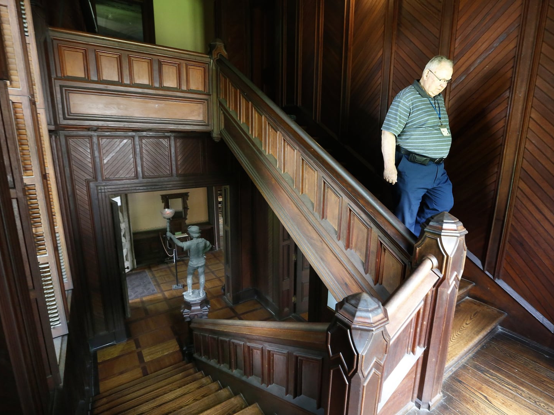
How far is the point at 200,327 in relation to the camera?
11.0 feet

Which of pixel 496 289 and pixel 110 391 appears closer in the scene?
pixel 496 289

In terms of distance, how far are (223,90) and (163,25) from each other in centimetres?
246

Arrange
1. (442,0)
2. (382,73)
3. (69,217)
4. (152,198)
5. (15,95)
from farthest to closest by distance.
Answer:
(152,198), (69,217), (382,73), (442,0), (15,95)

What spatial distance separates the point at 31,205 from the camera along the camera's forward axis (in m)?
2.13

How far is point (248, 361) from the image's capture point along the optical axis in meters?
2.38

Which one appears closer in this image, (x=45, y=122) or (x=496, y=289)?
(x=496, y=289)

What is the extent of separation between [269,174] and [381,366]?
6.16 ft

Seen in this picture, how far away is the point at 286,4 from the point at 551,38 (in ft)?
10.6

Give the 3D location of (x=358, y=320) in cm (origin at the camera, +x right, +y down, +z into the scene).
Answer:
(24, 34, 91)

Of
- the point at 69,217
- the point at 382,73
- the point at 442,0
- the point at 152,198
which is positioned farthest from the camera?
the point at 152,198

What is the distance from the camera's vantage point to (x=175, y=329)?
190 inches

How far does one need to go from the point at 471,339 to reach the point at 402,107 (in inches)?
57.3

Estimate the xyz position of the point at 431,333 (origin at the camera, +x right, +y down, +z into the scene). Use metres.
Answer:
(0.65, 0.53, 1.26)

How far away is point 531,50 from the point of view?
6.42 feet

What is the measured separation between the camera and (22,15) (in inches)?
85.3

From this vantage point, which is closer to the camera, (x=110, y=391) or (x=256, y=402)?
(x=256, y=402)

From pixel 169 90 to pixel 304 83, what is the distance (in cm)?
172

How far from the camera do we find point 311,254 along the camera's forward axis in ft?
7.10

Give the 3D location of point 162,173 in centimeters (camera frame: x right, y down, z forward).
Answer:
(-159, -47, 425)

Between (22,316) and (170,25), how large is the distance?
16.7 ft

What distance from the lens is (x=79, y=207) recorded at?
3.85 meters

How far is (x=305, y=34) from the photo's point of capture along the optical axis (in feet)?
12.9
